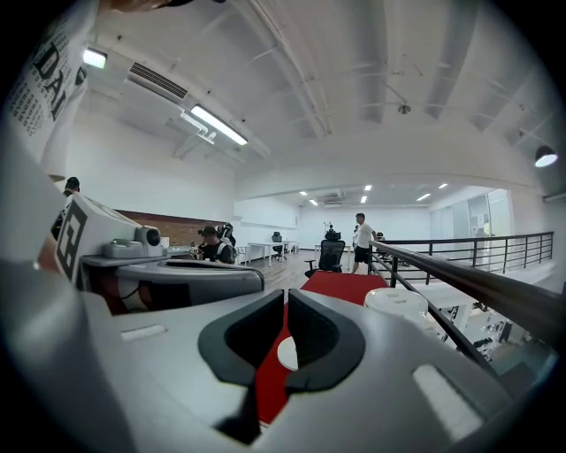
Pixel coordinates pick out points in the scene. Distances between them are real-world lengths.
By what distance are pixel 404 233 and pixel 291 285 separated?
513.4 centimetres

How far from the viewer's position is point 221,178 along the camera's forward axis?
3.252 meters

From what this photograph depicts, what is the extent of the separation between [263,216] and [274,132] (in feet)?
9.648

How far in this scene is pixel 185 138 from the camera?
6.885 ft

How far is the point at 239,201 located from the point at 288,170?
5.821 feet

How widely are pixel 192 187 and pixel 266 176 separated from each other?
5.834 ft

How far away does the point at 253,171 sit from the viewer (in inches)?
133.01

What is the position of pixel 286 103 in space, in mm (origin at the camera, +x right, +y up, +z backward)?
(26, 2075, -1808)

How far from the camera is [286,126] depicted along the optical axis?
7.732 feet

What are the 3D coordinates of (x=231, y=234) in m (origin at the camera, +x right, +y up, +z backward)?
(-0.937, -0.150, -2.205)

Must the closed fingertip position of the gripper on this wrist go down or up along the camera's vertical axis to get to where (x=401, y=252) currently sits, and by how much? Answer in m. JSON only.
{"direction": "down", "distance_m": 0.137}

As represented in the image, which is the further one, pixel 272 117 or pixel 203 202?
pixel 203 202

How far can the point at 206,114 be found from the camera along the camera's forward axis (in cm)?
136.3

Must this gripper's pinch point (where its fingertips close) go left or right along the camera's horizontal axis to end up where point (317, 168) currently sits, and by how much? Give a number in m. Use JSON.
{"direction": "right", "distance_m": 0.680}

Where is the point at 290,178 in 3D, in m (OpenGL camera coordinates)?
(0.114, 1.055, -2.878)

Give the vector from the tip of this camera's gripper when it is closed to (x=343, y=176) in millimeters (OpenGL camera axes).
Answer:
(1130, 998, -2261)

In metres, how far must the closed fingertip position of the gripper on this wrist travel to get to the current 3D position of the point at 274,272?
3.570

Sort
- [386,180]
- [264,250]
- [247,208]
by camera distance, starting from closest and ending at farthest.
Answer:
[386,180] → [247,208] → [264,250]

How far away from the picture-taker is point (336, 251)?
211.5 centimetres

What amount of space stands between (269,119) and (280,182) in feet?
4.426

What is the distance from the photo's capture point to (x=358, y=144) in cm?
220.6

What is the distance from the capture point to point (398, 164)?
189.3cm

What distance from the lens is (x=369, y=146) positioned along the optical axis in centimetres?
211.9

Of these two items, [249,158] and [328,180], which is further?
[249,158]

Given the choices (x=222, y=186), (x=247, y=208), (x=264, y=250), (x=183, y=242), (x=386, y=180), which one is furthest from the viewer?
(x=264, y=250)

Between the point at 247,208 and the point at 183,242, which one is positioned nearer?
the point at 183,242

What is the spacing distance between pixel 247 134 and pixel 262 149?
1.997 feet
